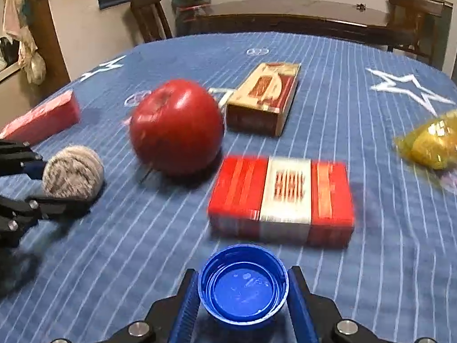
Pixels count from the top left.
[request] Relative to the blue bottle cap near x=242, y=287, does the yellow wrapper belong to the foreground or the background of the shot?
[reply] the background
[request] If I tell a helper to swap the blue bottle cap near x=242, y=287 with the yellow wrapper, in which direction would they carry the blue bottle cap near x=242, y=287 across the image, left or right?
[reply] right
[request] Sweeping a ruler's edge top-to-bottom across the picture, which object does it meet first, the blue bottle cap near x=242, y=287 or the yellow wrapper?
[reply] the yellow wrapper
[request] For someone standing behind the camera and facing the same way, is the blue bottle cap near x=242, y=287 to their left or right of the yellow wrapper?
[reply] left
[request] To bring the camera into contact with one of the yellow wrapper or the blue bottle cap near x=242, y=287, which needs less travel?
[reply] the blue bottle cap
